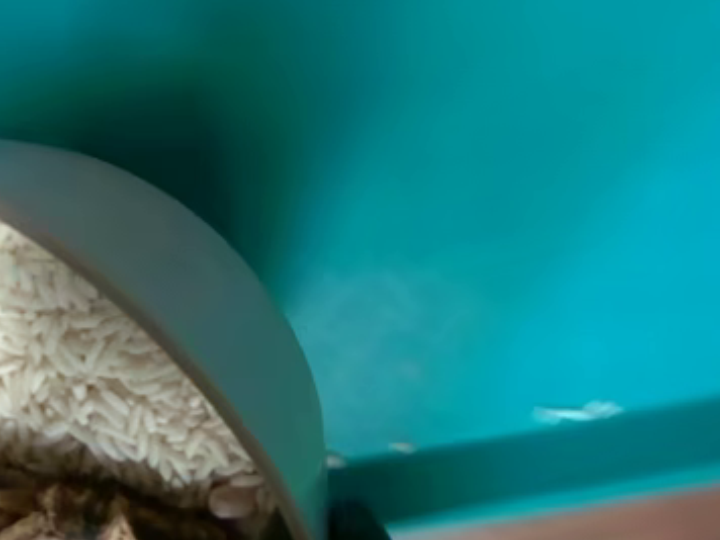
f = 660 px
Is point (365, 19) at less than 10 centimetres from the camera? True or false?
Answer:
False
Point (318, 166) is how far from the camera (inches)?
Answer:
5.8 inches.
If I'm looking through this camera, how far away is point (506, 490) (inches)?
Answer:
I'd estimate 6.7 inches.
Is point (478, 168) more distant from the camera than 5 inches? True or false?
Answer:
True
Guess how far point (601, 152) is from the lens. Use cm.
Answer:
Maybe 15.2 centimetres.
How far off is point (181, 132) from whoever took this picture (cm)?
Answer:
The depth is 14.0 centimetres.
